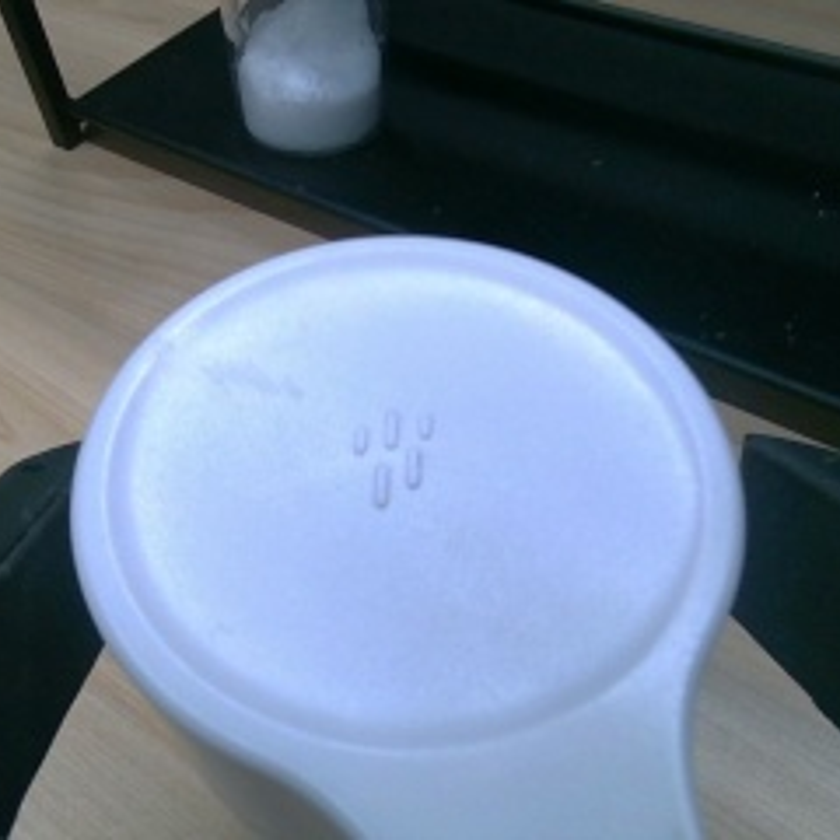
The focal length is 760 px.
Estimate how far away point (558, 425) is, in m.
0.075
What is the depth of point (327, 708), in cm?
6.1
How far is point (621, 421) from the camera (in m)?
0.075
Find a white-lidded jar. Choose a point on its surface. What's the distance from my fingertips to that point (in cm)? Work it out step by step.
Where the fingertips would meet: pixel (408, 464), depth ≈ 11.2 cm
White-lidded jar: pixel (407, 495), depth ≈ 7.2 cm
Ahead = object depth - fingertip depth = 7.2 - 11.2 = -4.0 cm
Right of the fingertips ≈ -0.3 cm
Down from the fingertips ≈ 0.1 cm
Straight-line distance = √(ahead² + right² + down²) = √((-4.0)² + (-0.3)² + 0.1²) = 4.0 cm
